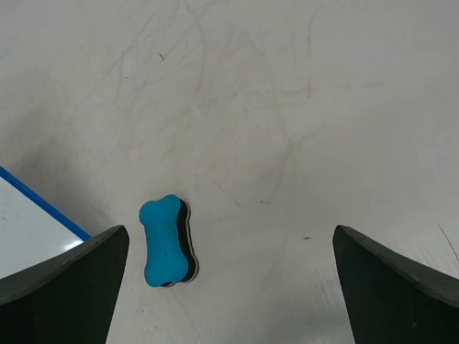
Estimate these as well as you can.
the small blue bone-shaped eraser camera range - 0.275m
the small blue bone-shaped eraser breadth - 0.036m
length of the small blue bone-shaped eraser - 0.071m
